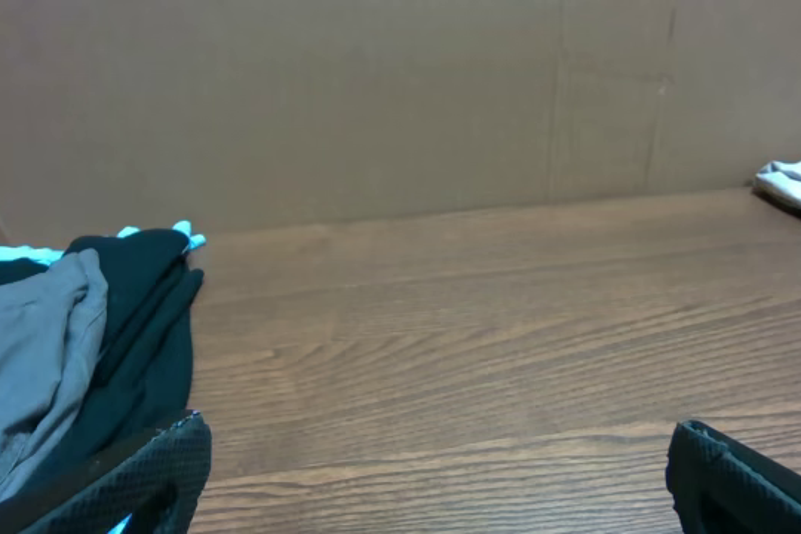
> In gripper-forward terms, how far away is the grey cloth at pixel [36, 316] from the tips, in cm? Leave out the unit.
23.3
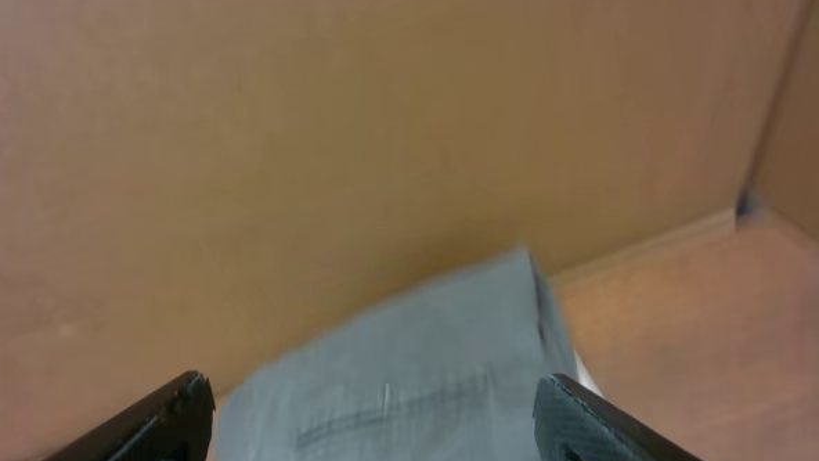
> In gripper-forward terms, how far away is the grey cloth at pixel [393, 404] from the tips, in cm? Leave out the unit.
15.5
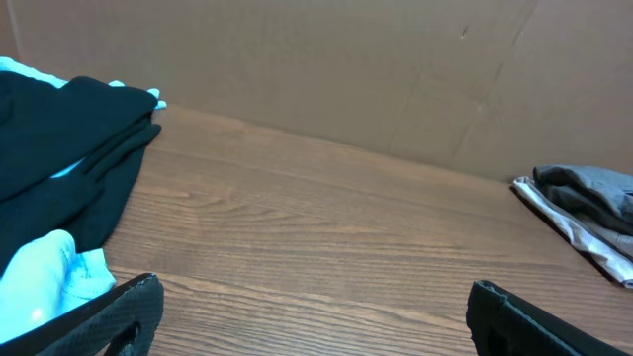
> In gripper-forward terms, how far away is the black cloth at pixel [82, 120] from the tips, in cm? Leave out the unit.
32.6
